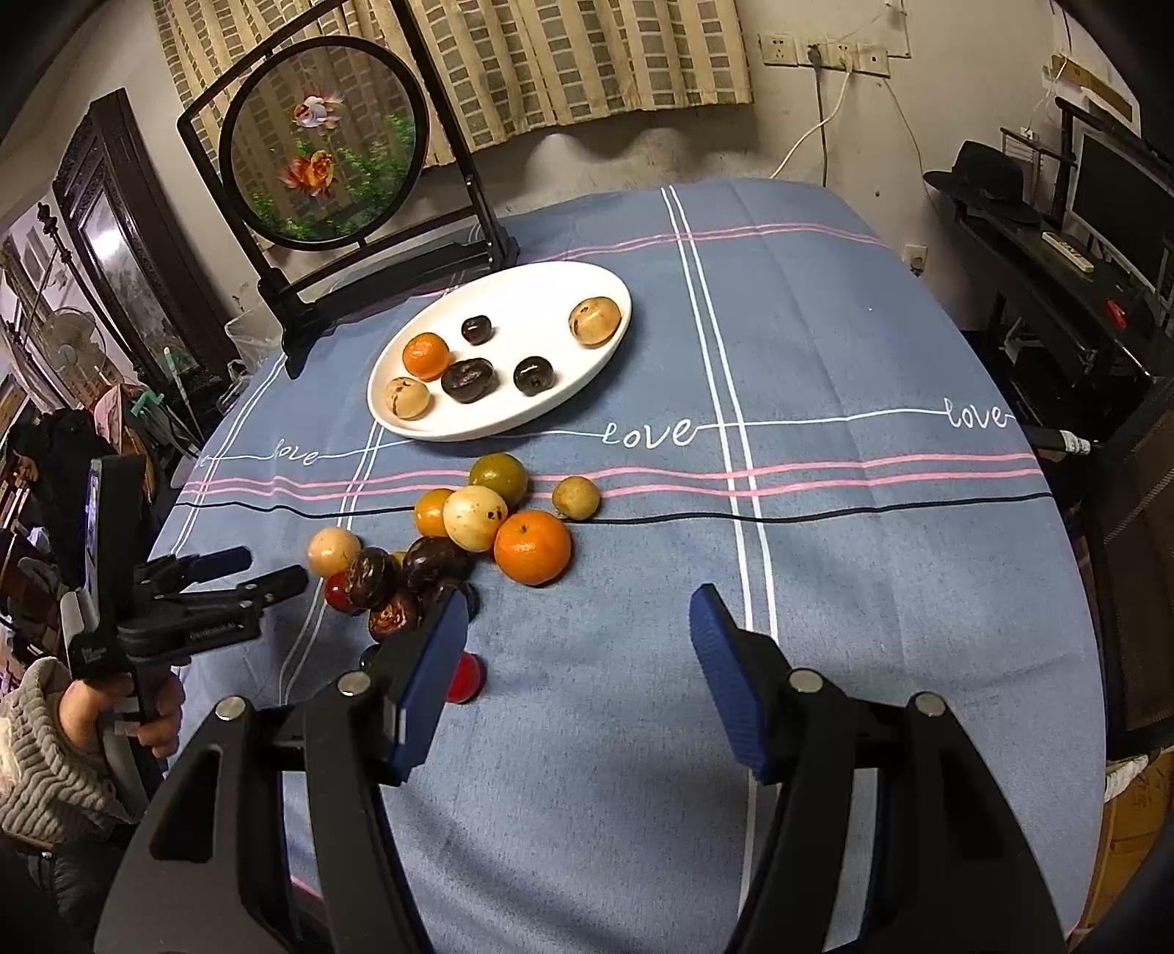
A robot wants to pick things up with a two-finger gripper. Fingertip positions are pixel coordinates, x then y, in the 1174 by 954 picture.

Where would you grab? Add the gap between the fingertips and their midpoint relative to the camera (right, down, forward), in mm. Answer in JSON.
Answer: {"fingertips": [[395, 460], [449, 393]], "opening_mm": 78, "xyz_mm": [-135, -46, 366]}

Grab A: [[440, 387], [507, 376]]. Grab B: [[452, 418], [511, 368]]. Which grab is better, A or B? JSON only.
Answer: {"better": "A", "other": "slips"}

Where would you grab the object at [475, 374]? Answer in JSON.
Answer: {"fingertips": [[442, 407], [502, 362]]}

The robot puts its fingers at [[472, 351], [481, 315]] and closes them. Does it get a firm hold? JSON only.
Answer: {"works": true}

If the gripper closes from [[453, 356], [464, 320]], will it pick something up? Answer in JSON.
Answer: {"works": false, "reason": "slips"}

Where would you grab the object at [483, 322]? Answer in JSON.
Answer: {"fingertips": [[466, 352], [488, 313]]}

